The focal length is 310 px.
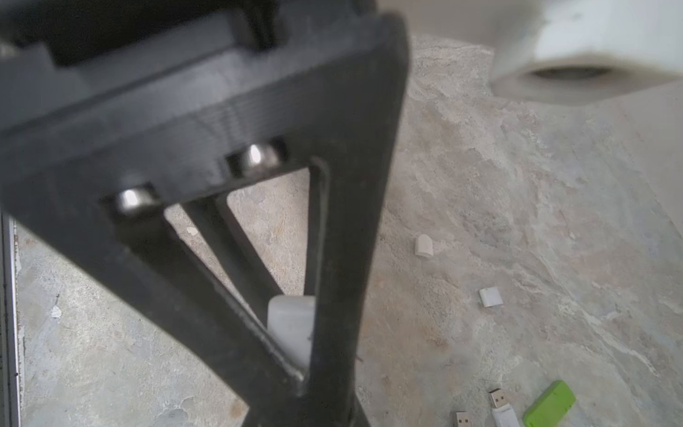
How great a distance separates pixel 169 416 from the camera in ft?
0.684

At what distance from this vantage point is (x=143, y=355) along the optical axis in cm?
21.7

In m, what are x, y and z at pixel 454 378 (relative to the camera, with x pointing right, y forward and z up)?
(0.098, 0.289, -0.137)

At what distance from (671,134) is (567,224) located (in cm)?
18.8

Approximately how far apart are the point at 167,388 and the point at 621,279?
478 mm

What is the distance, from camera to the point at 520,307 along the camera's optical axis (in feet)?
1.113

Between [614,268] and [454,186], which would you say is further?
[614,268]

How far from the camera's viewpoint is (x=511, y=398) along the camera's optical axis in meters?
0.300

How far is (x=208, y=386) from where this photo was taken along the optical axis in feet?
0.733

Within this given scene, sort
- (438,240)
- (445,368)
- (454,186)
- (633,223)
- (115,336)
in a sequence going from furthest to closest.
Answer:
(633,223), (454,186), (438,240), (445,368), (115,336)

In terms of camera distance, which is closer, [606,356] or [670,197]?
[606,356]

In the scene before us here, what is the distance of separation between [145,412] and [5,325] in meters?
0.118

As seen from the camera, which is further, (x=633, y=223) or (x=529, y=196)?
(x=633, y=223)

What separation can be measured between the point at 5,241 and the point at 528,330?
467 mm

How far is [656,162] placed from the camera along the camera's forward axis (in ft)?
1.523

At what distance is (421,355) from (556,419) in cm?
12.8

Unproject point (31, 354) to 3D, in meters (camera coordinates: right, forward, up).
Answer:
(-0.221, 0.194, -0.094)

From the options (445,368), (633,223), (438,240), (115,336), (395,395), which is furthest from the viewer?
(633,223)

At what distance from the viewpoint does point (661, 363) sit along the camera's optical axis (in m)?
0.369

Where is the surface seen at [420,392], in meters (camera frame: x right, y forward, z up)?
(0.065, 0.275, -0.143)

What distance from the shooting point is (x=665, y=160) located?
1.506ft

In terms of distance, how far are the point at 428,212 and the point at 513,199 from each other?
0.114 m

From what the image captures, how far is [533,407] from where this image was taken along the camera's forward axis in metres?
0.299
